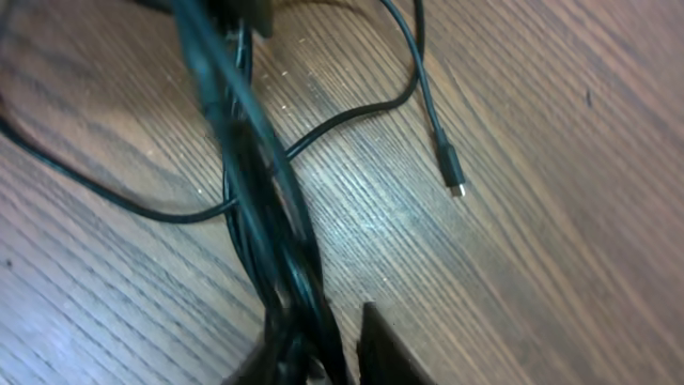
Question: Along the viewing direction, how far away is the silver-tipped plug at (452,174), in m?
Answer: 0.206 m.

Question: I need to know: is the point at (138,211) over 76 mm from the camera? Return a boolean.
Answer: True

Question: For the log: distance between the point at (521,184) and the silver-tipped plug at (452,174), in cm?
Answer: 4.6 cm.

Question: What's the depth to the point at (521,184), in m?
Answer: 0.214 m.

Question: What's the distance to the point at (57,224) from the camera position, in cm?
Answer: 17.2 cm.

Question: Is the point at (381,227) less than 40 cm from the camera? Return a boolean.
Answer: True

